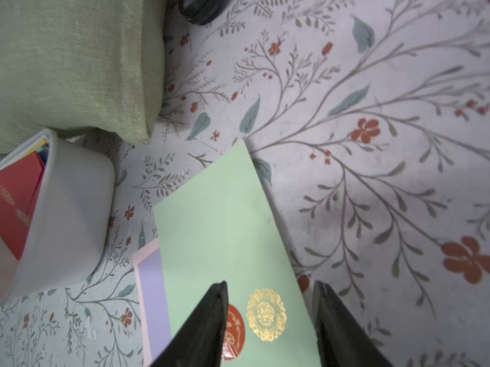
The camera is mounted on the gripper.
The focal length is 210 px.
- From the camera's view, which way, right or left, would the green envelope need to slide to meet the gripper? Answer in JSON.
- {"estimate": "right"}
- With columns numbered from the left edge, is the column shift that would bring the white plastic storage box at pixel <64, 243> to the centre positive or negative? Answer in JSON.
- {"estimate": "positive"}
